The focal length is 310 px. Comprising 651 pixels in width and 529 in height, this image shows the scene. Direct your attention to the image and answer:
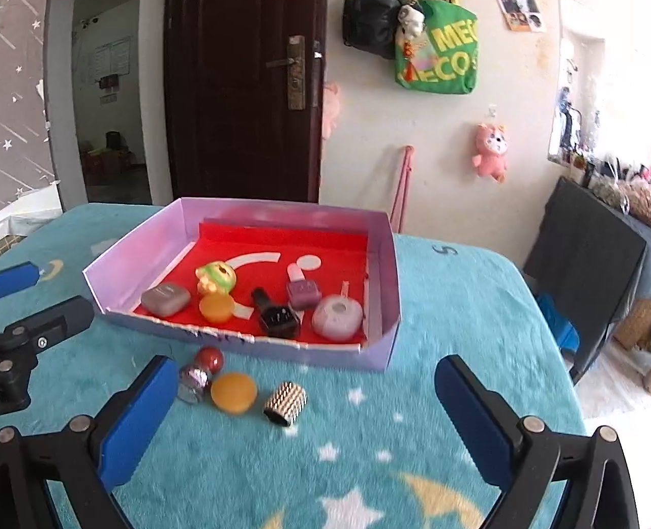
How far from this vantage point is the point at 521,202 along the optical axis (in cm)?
122.8

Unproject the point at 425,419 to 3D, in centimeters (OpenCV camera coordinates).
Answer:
(8.3, 12.4, 22.1)

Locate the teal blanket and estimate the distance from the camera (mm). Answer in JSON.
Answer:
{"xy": [406, 466], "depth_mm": 186}

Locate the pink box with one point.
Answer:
(384, 281)

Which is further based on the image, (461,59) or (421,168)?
(421,168)

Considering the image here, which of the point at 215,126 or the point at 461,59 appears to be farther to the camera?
the point at 215,126

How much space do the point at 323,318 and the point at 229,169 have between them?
106.5cm

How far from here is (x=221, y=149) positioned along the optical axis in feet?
3.782

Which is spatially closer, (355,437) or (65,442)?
(65,442)

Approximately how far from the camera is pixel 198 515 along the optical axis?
14.2 centimetres

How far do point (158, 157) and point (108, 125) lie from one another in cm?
320.3

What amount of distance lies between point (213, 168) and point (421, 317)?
1158 millimetres

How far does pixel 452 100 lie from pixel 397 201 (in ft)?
1.672

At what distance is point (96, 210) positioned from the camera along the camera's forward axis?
1.829 ft

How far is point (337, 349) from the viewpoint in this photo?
0.781 ft

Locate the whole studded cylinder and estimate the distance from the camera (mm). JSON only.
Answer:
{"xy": [285, 403], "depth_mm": 209}

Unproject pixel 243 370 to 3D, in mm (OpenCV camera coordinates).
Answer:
(-71, 94, 257)

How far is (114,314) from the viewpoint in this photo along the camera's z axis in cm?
25.3

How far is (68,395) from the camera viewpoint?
19.5 centimetres

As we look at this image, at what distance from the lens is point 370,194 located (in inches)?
53.21
